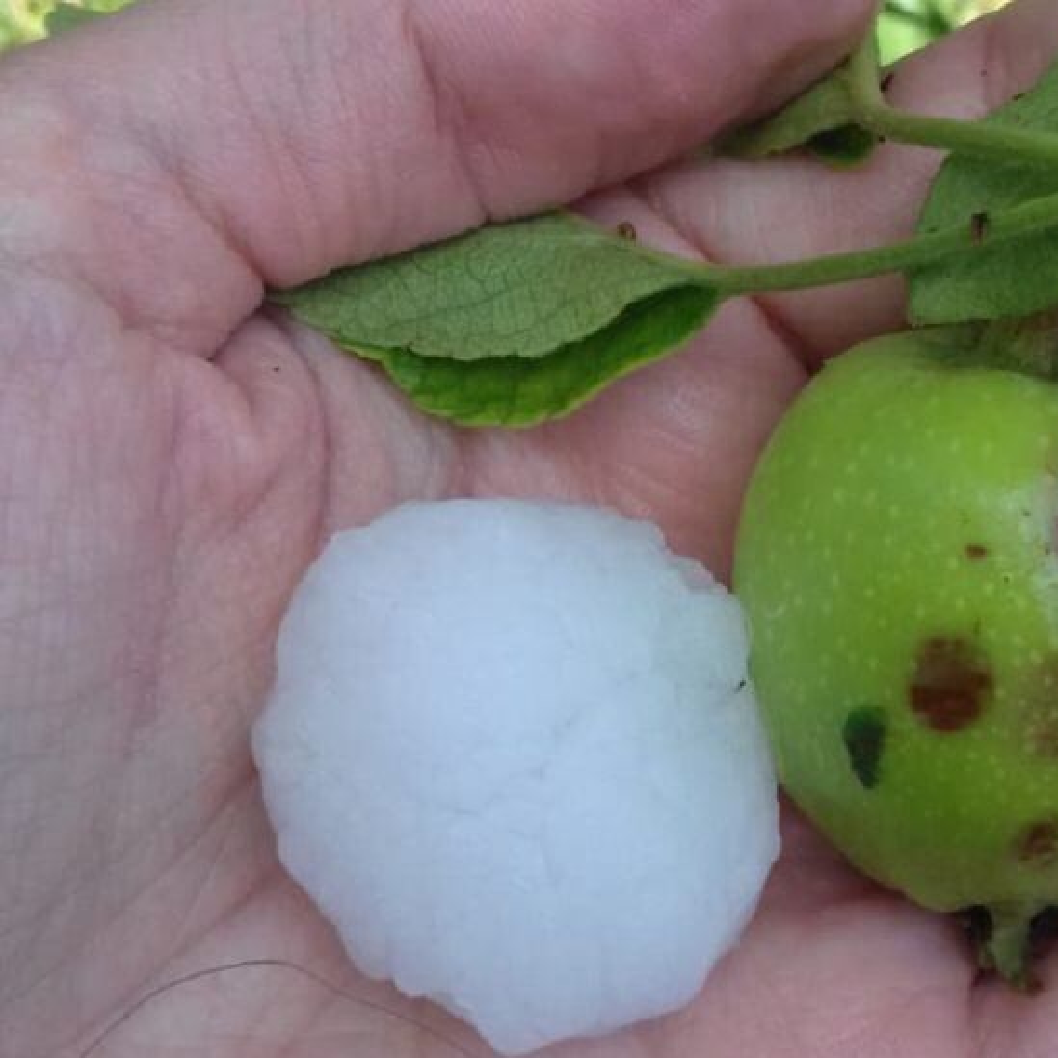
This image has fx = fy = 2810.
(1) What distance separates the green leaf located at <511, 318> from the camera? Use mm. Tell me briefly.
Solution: The green leaf located at <511, 318> sits 224 mm from the camera.
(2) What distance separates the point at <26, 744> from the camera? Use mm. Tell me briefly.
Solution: The point at <26, 744> sits 205 mm from the camera.
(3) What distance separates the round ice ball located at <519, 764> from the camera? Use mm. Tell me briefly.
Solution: The round ice ball located at <519, 764> sits 211 mm from the camera.
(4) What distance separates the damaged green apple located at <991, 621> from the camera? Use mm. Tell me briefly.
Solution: The damaged green apple located at <991, 621> sits 203 mm from the camera.
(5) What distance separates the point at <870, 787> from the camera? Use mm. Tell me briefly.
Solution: The point at <870, 787> sits 210 mm from the camera.
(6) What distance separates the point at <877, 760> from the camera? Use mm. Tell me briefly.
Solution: The point at <877, 760> sits 208 mm from the camera.
